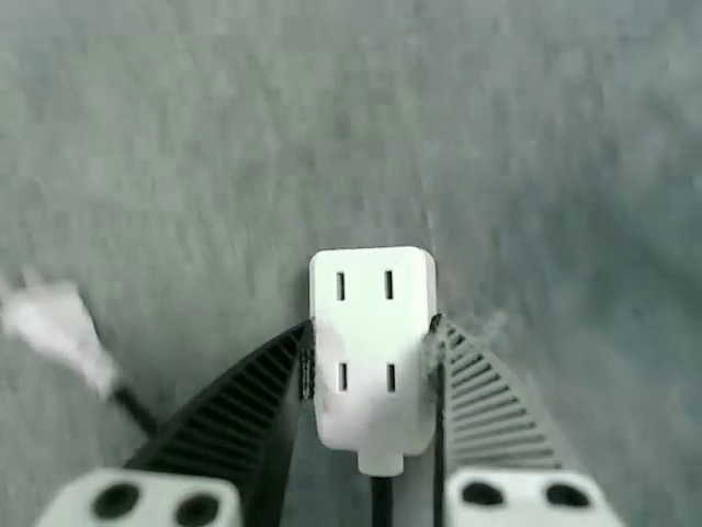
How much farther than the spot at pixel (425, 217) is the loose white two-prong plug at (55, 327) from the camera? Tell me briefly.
Close to 35 mm.
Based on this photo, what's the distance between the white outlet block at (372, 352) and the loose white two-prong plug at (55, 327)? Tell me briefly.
107 mm
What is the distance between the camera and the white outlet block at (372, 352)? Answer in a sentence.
The camera is 117 mm from the white outlet block at (372, 352).
